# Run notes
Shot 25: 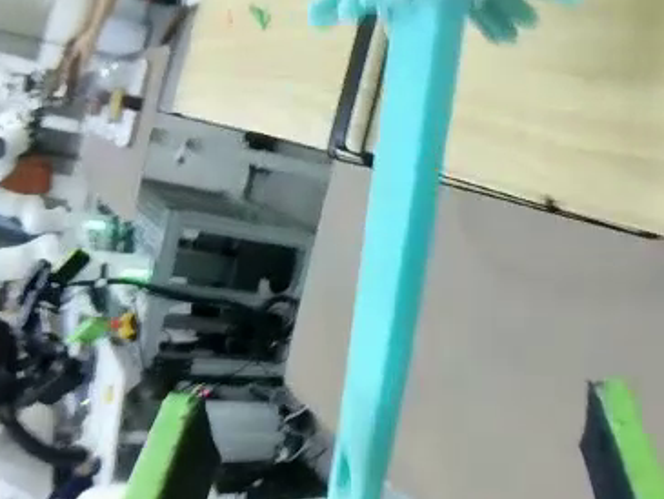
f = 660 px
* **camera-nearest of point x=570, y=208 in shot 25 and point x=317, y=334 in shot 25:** point x=570, y=208 in shot 25
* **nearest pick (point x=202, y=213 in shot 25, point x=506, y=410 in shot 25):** point x=506, y=410 in shot 25
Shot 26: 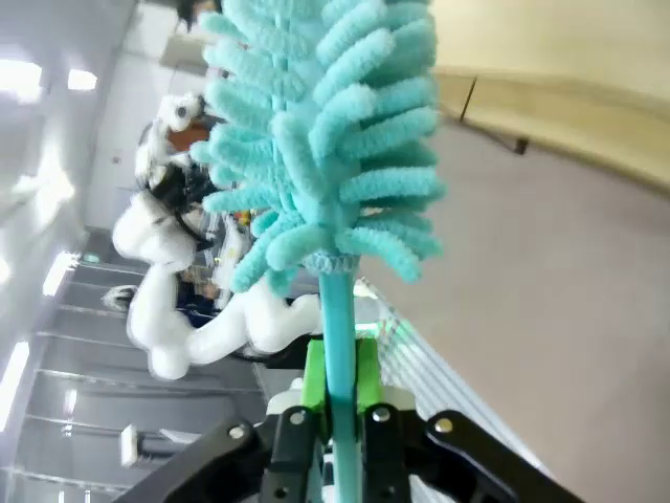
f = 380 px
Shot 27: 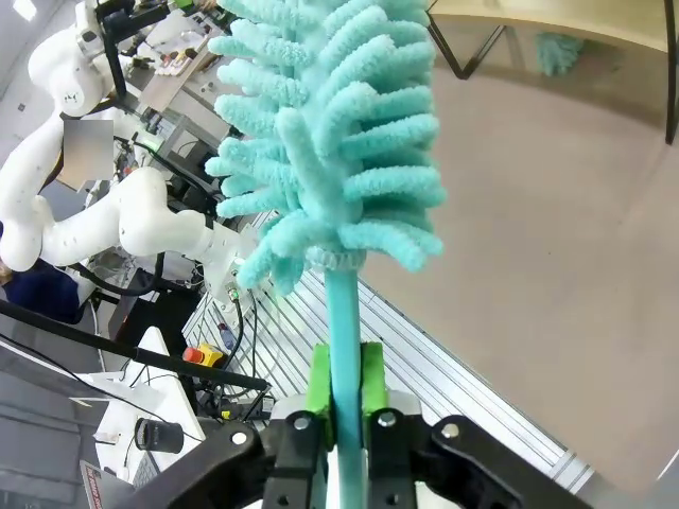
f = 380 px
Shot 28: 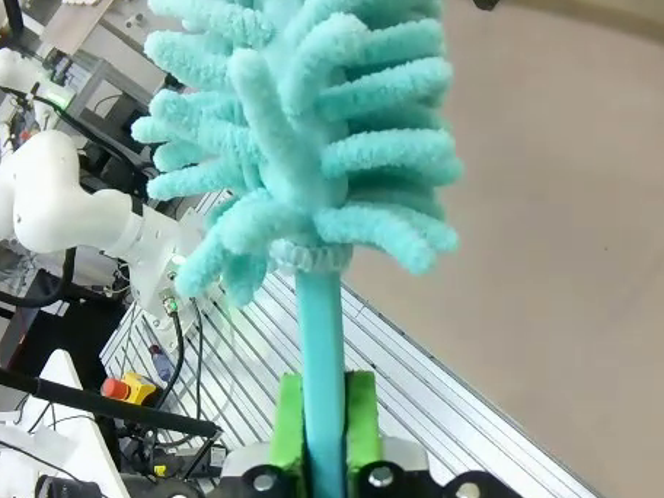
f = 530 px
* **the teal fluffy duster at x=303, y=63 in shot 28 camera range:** 9.0 cm
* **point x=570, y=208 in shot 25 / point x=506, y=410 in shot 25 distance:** 49.6 cm
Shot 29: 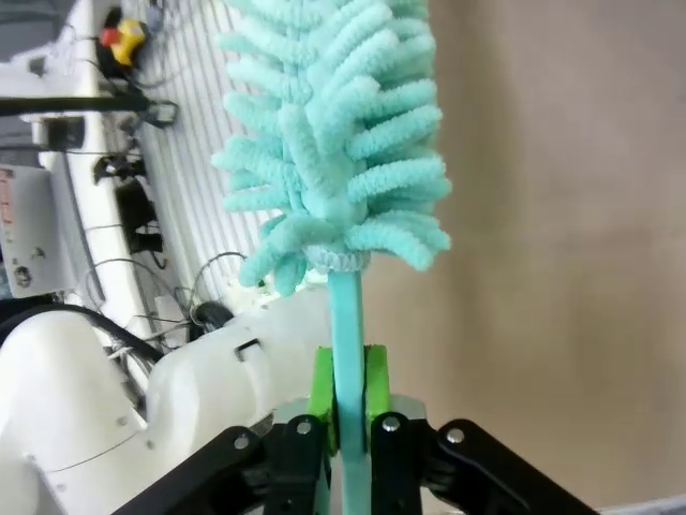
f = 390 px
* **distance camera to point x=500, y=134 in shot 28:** 57.1 cm
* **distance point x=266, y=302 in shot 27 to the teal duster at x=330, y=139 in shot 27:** 88.7 cm
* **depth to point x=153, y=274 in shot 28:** 93.6 cm
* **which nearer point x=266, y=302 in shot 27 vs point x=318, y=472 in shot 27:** point x=318, y=472 in shot 27
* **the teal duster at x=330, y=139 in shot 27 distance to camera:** 9.2 cm
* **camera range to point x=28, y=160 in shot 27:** 59.3 cm
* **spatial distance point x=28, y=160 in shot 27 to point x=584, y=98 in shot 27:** 104.1 cm
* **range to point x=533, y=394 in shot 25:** 67.2 cm
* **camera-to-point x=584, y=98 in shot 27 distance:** 47.6 cm
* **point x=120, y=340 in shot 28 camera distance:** 109.9 cm
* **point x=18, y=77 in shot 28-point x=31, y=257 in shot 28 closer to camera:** point x=18, y=77 in shot 28
